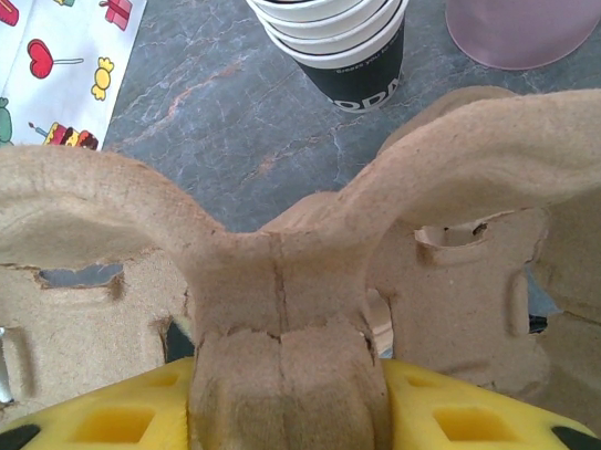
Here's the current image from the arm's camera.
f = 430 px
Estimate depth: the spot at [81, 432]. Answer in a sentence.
The estimated depth of the spot at [81, 432] from the camera is 0.065 m.
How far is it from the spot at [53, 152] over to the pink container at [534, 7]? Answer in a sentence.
From the spot at [53, 152] to the pink container at [534, 7] it is 0.279 m.
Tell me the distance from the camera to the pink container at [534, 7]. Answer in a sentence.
The distance between the lens and the pink container at [534, 7] is 0.249 m.
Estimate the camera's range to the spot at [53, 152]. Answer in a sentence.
The picture puts the spot at [53, 152] at a depth of 0.062 m.
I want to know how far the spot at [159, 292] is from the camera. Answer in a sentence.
From where the picture was taken, the spot at [159, 292] is about 0.100 m away.
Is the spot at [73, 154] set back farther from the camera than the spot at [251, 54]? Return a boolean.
False
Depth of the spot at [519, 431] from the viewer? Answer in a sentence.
Looking through the camera, the spot at [519, 431] is about 0.064 m away.
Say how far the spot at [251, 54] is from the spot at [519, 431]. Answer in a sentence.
Going straight from the spot at [251, 54] to the spot at [519, 431] covers 0.376 m.
